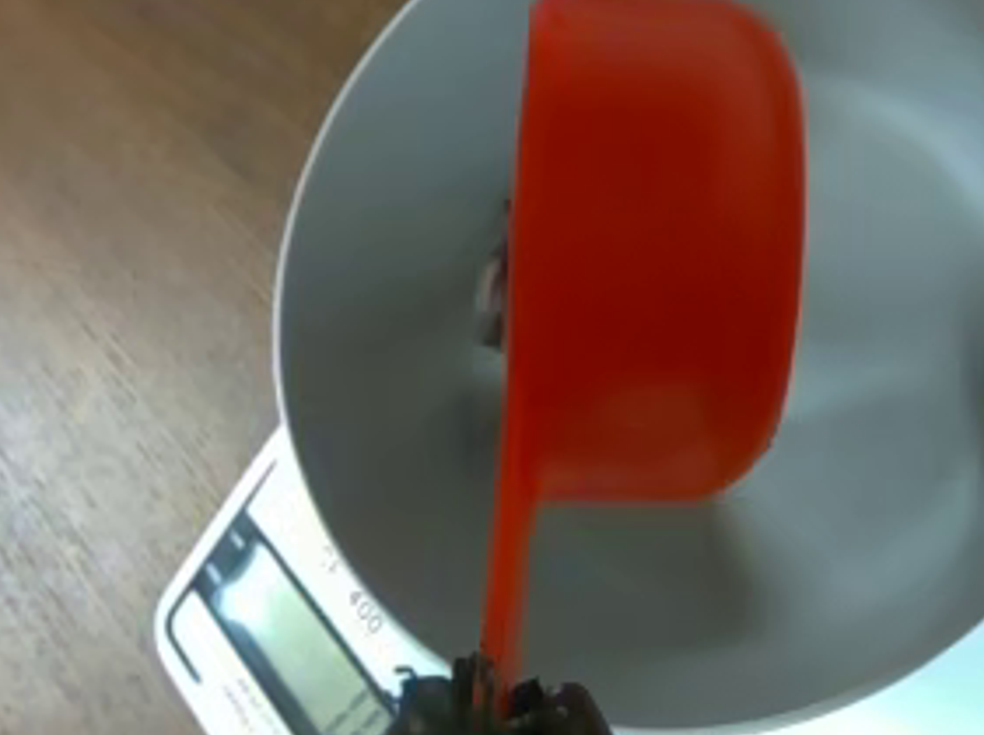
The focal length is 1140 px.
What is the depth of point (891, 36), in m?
0.170
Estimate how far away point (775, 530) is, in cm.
17.9
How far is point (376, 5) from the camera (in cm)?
29.6
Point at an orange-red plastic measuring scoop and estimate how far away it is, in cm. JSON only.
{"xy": [656, 166], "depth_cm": 10.5}
